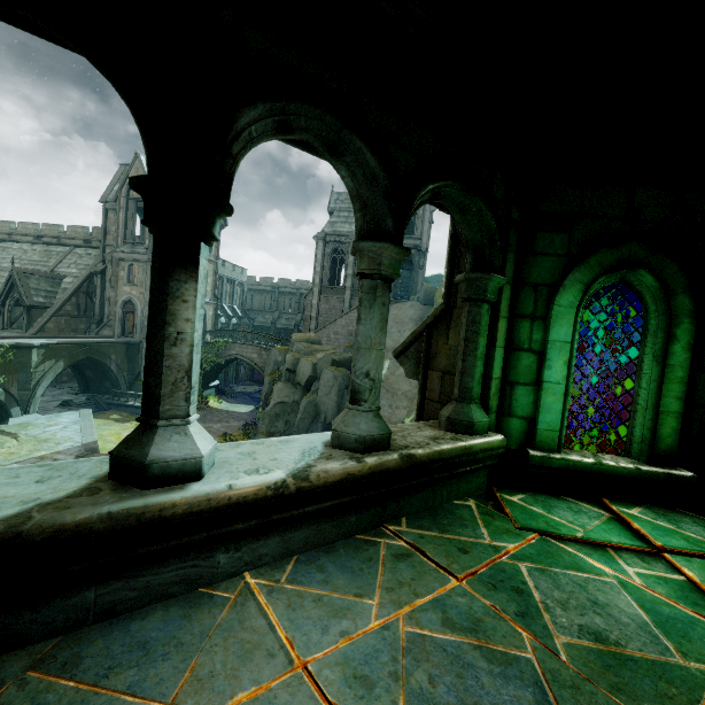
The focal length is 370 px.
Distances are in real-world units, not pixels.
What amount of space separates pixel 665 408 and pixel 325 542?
3468mm

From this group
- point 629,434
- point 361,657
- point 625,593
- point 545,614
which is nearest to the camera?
point 361,657

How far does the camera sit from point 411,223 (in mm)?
43979

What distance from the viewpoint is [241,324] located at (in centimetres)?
5101

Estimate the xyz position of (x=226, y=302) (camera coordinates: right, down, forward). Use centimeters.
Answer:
(-1689, -677, 4936)

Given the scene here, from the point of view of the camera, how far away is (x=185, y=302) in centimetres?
191

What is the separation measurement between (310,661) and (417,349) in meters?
3.12

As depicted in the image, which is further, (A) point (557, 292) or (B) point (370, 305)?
(A) point (557, 292)

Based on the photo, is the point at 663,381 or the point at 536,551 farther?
the point at 663,381

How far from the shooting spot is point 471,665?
172cm

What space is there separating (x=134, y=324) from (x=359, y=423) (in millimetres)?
37729

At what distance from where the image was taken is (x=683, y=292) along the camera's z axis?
3501 millimetres

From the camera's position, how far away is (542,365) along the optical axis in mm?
3717

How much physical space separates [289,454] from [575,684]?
185cm

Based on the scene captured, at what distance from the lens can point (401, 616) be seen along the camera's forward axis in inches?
77.7

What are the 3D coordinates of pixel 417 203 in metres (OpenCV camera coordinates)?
(0.51, -1.18, 2.90)

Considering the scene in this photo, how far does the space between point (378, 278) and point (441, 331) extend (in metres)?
1.61

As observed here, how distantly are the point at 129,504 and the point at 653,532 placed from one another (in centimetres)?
388

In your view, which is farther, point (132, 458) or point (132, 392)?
point (132, 392)

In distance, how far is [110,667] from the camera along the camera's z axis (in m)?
1.56

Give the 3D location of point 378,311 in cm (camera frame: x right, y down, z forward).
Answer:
(19, -30, 272)

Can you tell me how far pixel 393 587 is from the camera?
7.24 ft

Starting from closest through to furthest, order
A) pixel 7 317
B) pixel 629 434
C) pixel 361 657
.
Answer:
pixel 361 657 → pixel 629 434 → pixel 7 317
